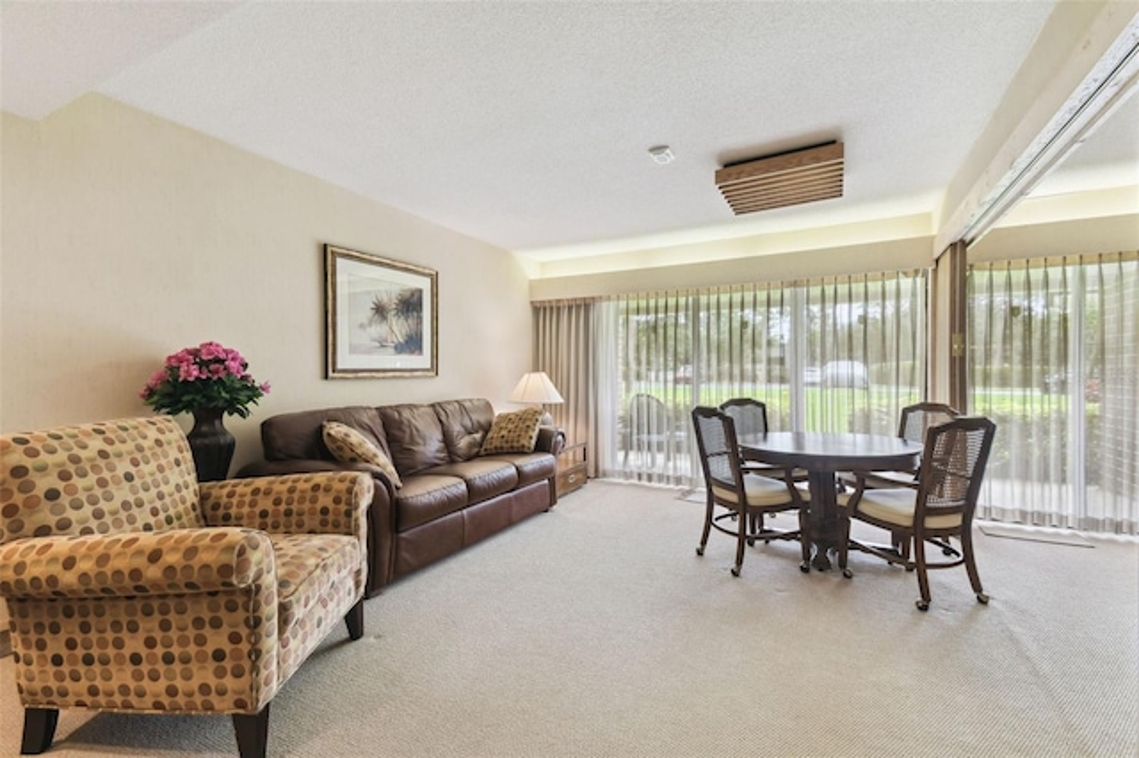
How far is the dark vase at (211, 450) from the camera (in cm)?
247.9
